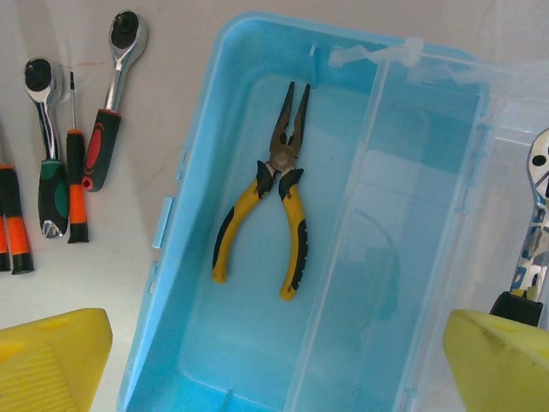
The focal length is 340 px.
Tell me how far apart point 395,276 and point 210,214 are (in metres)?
0.14

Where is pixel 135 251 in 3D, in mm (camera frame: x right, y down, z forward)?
(-113, 38, 277)

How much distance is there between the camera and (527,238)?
0.16m

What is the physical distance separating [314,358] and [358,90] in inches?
7.91

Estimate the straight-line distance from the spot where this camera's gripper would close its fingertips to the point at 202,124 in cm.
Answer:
14.0

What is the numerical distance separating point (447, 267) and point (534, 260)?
0.09m

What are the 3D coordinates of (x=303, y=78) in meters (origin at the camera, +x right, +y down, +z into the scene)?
(0.023, -0.096, 0.252)

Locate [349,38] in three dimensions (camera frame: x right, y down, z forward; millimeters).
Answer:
(43, -93, 186)

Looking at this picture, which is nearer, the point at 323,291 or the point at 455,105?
the point at 455,105

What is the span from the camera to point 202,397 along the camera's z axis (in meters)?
0.25

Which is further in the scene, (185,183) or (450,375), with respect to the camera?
(450,375)

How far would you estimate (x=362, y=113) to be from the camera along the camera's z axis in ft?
0.82

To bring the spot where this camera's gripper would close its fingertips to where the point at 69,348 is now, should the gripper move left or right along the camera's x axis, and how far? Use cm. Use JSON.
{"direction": "left", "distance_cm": 4.9}

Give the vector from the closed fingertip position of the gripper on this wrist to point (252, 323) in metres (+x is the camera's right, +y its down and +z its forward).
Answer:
(-0.017, 0.056, 0.165)

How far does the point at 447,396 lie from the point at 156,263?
0.729 feet

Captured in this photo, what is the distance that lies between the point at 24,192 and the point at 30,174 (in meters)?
0.02

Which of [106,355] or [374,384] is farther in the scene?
[374,384]

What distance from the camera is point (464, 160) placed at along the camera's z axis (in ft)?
0.58

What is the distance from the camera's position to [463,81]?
172mm

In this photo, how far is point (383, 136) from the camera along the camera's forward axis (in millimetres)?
249

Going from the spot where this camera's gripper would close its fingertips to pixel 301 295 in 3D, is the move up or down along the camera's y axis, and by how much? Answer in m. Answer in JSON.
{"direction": "down", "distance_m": 0.034}

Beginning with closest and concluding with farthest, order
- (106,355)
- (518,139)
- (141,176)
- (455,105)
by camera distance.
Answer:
(106,355) → (455,105) → (518,139) → (141,176)

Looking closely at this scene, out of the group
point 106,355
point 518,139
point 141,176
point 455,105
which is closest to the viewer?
point 106,355

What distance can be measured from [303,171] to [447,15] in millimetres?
156

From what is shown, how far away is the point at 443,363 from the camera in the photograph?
0.24 m

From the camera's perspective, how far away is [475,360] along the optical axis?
81 millimetres

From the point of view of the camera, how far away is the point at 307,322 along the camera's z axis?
252mm
